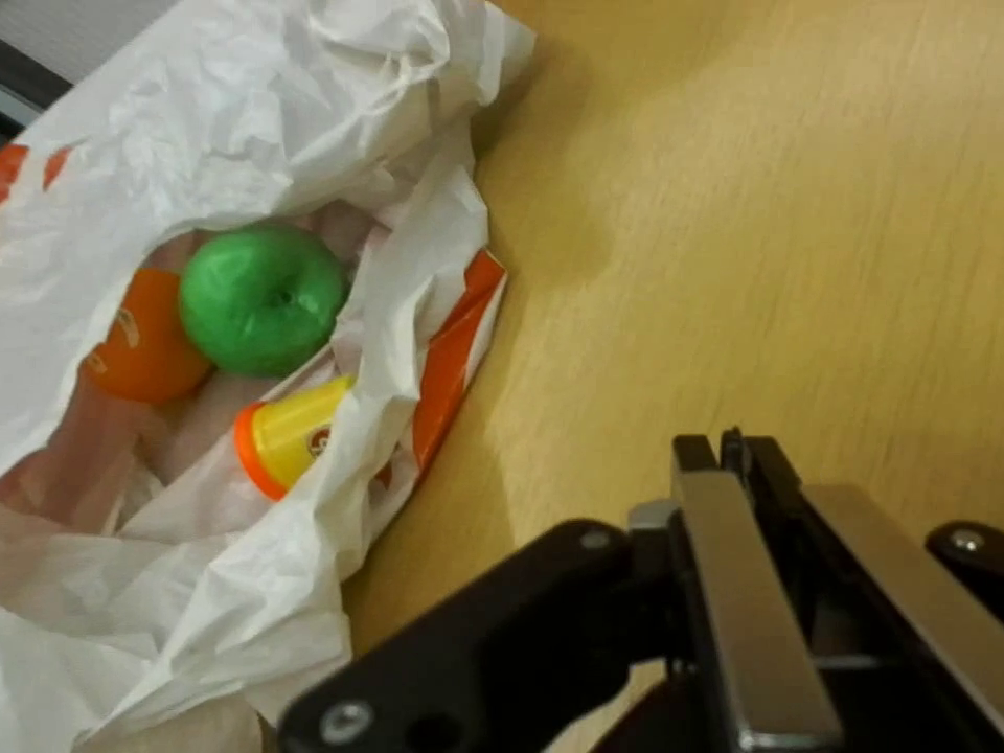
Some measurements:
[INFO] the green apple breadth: 3 inches
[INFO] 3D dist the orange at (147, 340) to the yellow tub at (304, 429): 5 inches
